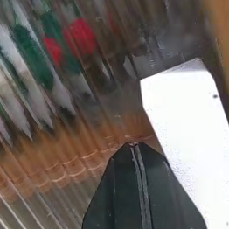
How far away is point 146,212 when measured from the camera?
0.075 m

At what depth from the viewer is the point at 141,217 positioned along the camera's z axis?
0.242ft

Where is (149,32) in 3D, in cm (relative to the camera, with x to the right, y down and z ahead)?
(1.1, -2.6, 11.2)

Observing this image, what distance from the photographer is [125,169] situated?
88 mm

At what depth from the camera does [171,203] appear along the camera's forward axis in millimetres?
78

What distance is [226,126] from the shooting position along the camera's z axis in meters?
0.097

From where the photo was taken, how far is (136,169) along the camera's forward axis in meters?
0.088

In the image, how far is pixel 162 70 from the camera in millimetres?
115

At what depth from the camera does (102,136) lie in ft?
0.423

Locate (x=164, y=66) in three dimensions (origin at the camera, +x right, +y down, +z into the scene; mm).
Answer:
(16, -16, 115)

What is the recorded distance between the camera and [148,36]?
112 millimetres

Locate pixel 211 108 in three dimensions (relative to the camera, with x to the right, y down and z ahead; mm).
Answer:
(26, -1, 94)
